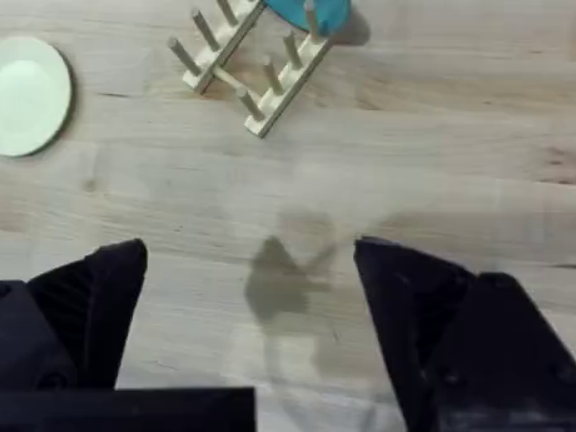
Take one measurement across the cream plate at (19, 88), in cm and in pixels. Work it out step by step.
Actual span ≈ 11.6 cm
Edge pixels: (18, 36), (18, 155)
Apparent span = 155 - 36 = 119 px
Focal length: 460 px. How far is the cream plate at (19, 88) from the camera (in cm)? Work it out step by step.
Distance = focal length × actual span / apparent span = 460 × 11.6 / 119 = 44.8 cm
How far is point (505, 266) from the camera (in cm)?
33.6
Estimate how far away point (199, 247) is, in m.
0.389
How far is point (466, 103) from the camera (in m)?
0.349
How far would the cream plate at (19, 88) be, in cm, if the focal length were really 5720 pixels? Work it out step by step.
Distance = focal length × actual span / apparent span = 5720 × 11.6 / 119 = 557.6 cm
